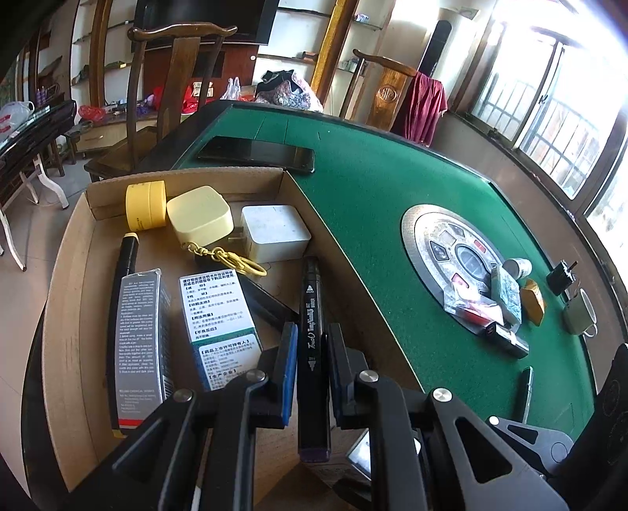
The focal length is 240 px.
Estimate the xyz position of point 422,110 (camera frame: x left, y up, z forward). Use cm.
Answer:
(-54.6, 76.3, 91.8)

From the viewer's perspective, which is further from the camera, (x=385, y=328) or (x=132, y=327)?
(x=385, y=328)

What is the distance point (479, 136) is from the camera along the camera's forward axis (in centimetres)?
125.6

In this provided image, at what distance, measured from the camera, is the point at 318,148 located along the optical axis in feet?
1.22

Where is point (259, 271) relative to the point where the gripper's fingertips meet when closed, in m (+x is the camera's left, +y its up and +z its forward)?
(0.039, 0.031, 0.047)

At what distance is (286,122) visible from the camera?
1.419 feet

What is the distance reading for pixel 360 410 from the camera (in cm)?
7.0

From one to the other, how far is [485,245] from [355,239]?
253mm

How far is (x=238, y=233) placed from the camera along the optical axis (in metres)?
0.19

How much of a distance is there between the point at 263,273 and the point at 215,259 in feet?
0.12

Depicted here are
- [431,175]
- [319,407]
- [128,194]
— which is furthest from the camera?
[431,175]

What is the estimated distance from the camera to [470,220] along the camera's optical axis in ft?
1.19

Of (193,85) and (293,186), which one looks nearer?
(293,186)

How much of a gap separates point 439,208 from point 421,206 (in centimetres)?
4.4

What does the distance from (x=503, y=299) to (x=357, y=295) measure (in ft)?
0.67

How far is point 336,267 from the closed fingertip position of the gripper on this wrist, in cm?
5.9

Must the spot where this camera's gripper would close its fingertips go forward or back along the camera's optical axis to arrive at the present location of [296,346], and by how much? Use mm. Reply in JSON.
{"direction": "back", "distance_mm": 23}

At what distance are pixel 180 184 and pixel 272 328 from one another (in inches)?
5.87

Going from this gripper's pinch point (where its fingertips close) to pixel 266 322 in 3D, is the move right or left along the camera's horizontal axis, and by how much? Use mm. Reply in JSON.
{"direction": "left", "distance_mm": 30}

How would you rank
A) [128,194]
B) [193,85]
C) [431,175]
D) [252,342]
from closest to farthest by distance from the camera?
[252,342], [128,194], [431,175], [193,85]

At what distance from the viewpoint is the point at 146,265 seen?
15.6 centimetres

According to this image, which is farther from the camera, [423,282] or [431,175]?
[431,175]

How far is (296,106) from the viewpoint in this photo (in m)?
1.44

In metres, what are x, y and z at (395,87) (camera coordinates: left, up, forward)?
(-0.417, 0.886, 0.910)

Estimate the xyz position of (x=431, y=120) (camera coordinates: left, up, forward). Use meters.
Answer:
(-0.609, 0.735, 0.951)

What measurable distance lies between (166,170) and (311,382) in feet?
0.92

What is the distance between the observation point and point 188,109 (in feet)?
4.54
